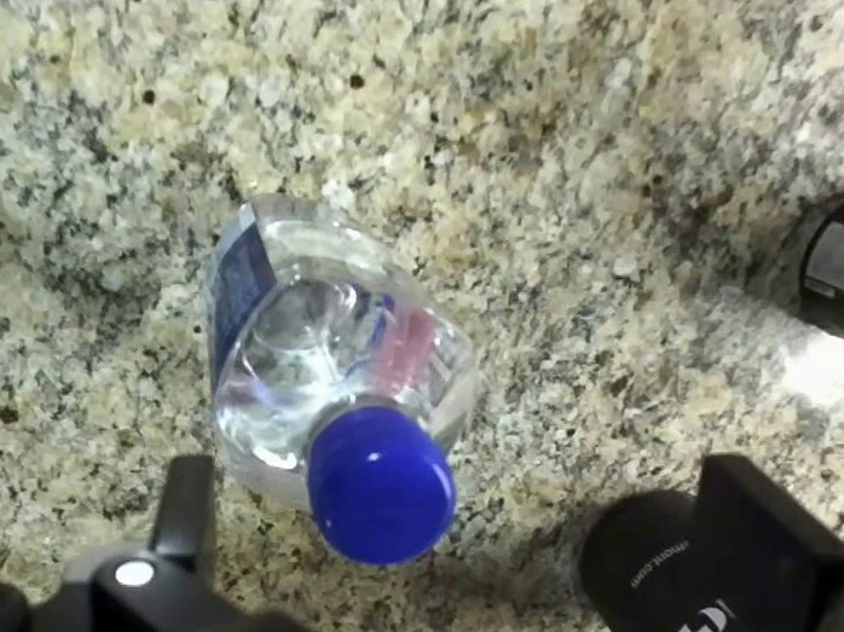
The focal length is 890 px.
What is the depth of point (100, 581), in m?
0.11
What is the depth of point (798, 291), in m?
0.37
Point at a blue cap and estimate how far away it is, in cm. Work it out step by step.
Location: (377, 469)
Edge pixels: (381, 407), (381, 563)
Apparent size = 563 − 407 = 156 px
Real size ≈ 3.3 cm
Distance = focal length × real size / apparent size = 890 × 3.3 / 156 = 18.8 cm
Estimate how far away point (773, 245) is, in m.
0.36
